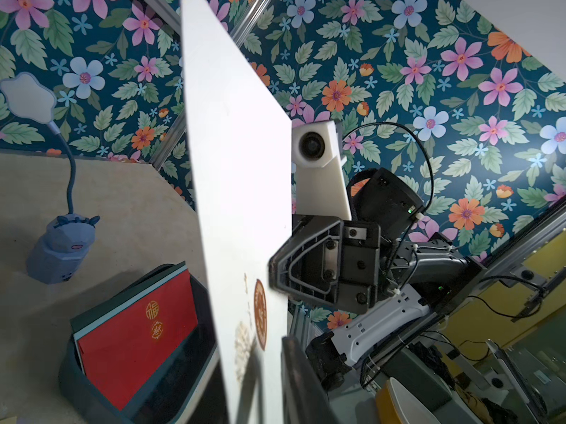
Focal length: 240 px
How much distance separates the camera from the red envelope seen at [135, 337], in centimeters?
Estimated at 31.7 centimeters.

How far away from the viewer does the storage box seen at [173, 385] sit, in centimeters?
The camera is 36.2 centimeters from the storage box seen at [173, 385].

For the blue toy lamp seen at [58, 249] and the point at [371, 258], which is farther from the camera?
The blue toy lamp seen at [58, 249], it's more distant.

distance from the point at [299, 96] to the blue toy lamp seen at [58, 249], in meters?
Approximately 0.712 meters.

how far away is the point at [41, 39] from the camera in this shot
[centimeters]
39.8 centimeters from the camera.

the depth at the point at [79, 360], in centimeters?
Its depth is about 25.3 centimeters.

